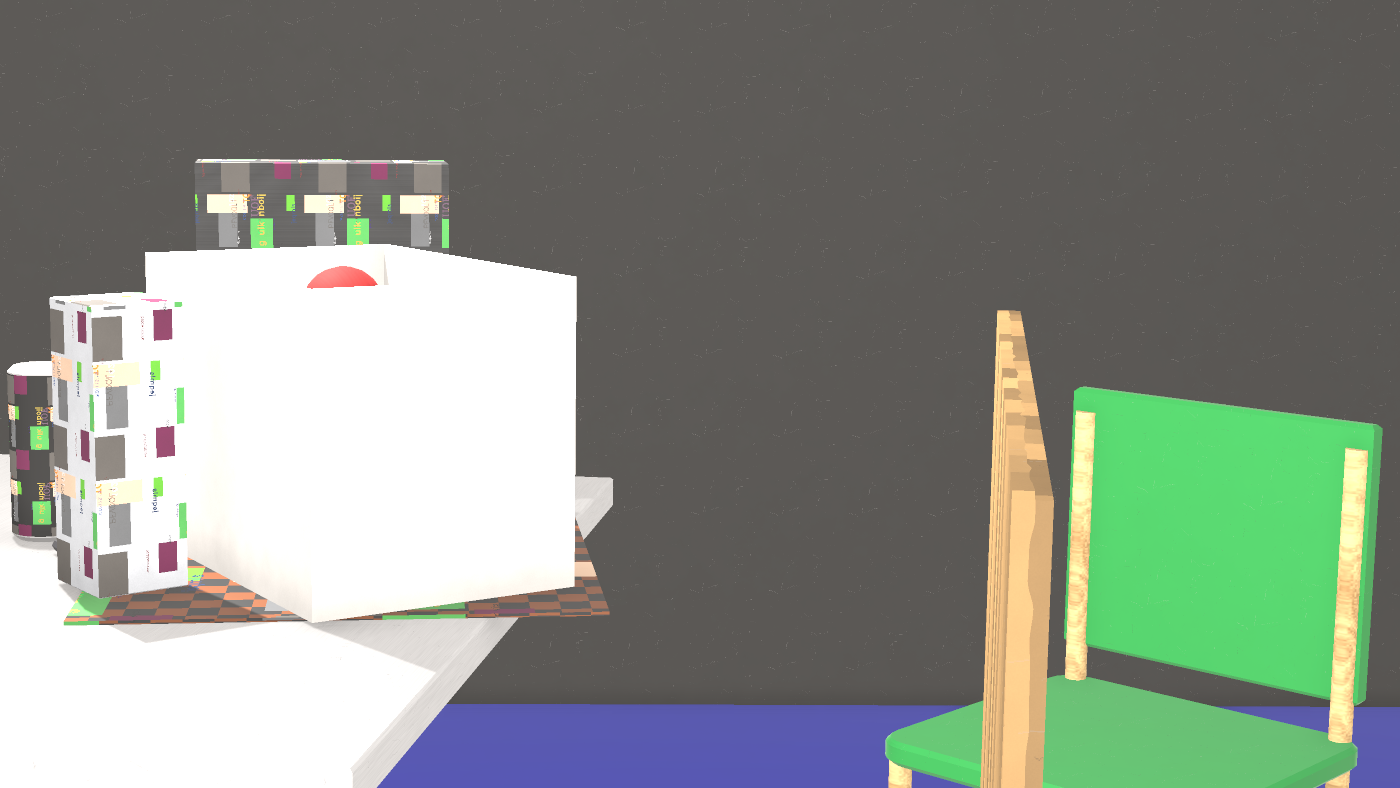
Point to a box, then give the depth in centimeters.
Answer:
[119, 442], 148.1 centimeters

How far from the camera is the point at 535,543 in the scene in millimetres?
1519

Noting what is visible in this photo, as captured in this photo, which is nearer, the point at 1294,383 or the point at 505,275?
the point at 505,275

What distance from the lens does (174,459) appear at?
150.8 centimetres

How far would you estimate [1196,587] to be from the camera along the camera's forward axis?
2.77 m

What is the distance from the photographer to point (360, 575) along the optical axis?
1446 millimetres

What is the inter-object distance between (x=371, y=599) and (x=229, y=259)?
14.14 inches

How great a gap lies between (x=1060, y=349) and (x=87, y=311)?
301.9 cm

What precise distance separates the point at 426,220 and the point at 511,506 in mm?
400

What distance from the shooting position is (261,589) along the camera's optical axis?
1500 mm

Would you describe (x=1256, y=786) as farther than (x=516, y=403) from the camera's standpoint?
Yes

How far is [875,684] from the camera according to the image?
4353 mm

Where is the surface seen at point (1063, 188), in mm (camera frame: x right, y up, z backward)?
(704, 398, -4218)

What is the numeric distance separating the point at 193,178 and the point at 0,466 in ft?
7.40

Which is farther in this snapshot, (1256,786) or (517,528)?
(1256,786)

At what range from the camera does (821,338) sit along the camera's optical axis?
4.24 metres

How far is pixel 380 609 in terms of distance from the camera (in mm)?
1458

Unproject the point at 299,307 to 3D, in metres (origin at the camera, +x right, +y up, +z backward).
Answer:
(-0.260, 0.056, -1.412)
